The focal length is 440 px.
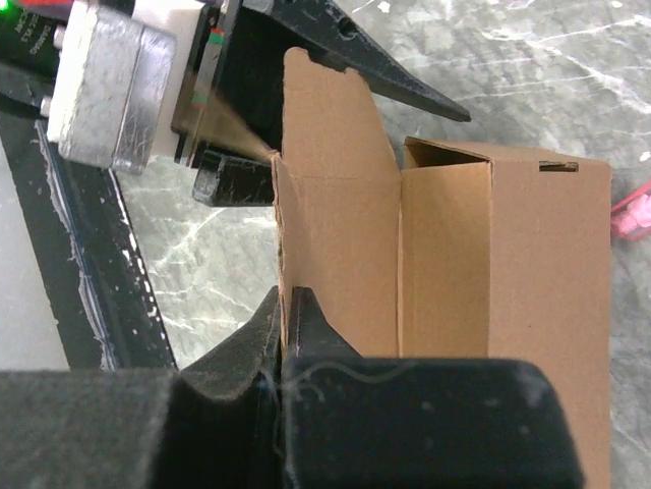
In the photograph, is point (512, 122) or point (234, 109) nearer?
point (234, 109)

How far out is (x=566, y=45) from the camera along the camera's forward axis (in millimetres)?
253

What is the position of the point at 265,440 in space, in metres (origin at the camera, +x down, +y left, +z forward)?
(0.025, 0.007, 0.055)

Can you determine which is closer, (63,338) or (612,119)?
(612,119)

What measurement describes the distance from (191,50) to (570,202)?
0.511 feet

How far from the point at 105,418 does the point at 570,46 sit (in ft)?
0.97

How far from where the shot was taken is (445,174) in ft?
0.56

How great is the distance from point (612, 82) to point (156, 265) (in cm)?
33.7

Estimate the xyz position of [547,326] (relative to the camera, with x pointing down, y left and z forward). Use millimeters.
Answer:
(31, -84, 169)

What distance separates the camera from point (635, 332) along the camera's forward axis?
245 millimetres

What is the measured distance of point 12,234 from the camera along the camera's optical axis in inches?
16.51

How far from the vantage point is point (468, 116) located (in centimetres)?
21.9

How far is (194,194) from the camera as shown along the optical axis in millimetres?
175

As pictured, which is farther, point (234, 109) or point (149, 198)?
point (149, 198)

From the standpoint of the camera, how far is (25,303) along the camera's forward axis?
41.5 cm

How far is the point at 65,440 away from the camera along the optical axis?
30mm

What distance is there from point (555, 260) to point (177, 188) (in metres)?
0.28

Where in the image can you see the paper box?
(482,256)
